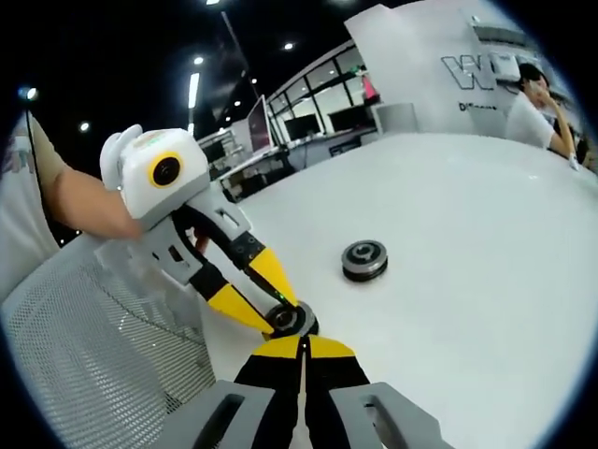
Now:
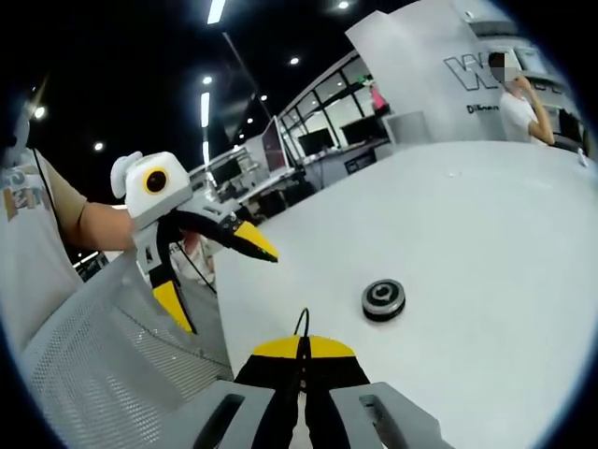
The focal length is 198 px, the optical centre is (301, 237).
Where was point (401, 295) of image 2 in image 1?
[383, 255]
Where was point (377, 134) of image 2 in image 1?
[364, 123]
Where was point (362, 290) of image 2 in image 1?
[342, 250]
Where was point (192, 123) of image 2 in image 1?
[178, 104]
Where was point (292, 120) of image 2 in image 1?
[281, 103]
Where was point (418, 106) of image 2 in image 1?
[408, 98]
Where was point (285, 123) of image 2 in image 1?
[273, 108]
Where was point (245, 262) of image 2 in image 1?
hidden
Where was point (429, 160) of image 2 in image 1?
[415, 146]
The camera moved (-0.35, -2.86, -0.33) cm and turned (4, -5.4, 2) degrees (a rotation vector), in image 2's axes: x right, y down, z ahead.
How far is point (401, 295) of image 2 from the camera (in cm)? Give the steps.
Match in image 1: (383, 255)
Lens distortion: too large to triangulate
Estimated depth ≈ 15.5 cm
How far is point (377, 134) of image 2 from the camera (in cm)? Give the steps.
Match in image 1: (364, 123)
Lens distortion: too large to triangulate
Estimated depth ≈ 244.5 cm
